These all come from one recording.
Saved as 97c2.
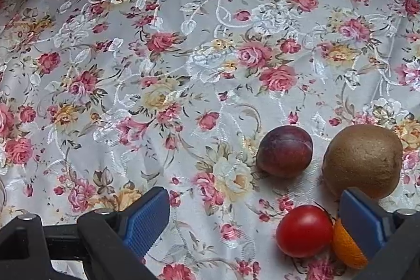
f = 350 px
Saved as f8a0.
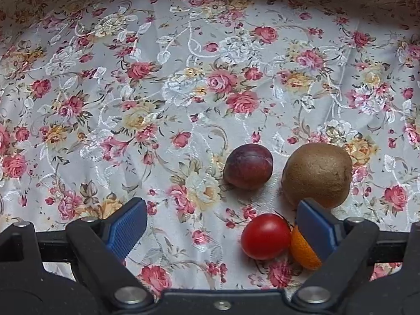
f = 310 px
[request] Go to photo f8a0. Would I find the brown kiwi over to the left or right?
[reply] right
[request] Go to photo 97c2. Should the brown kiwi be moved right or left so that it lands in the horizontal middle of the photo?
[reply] left
